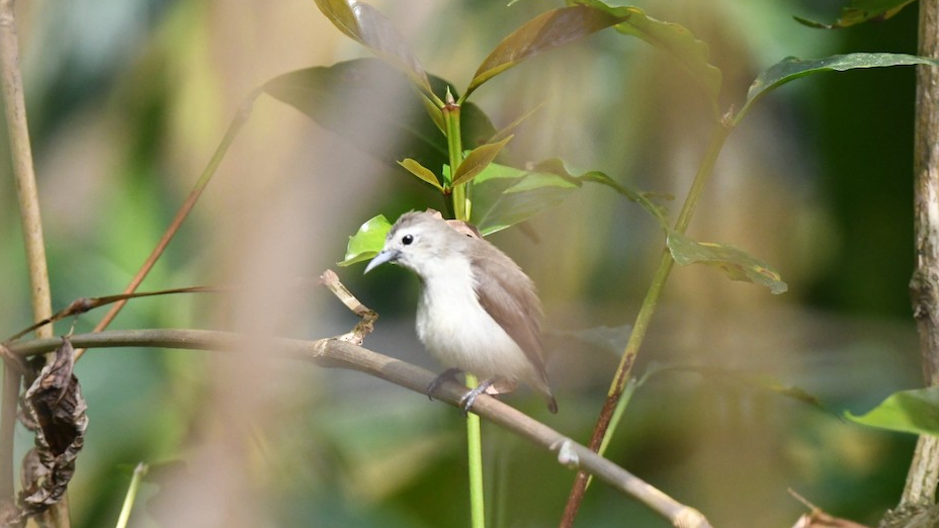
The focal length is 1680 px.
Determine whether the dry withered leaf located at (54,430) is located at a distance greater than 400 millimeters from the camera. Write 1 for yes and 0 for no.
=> 1
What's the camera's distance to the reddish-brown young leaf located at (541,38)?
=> 555 millimeters
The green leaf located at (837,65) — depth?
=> 550 millimeters
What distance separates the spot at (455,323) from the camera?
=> 809 millimeters
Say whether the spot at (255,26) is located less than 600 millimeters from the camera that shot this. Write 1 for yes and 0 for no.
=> 1
